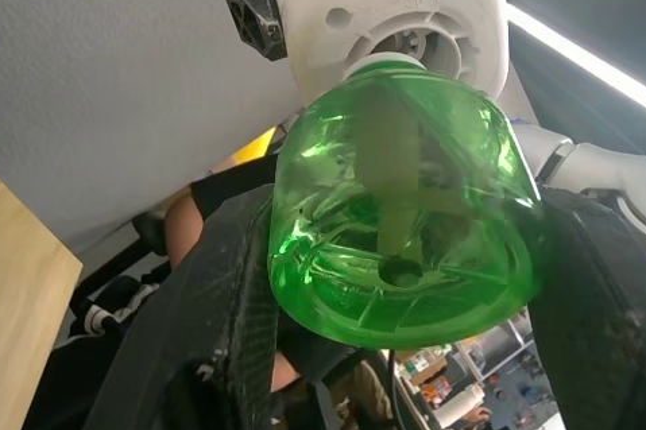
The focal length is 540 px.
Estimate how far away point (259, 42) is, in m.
0.14
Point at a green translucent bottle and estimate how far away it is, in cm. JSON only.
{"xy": [409, 229], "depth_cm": 7.7}
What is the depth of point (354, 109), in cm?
8.9
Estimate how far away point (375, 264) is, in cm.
8.0
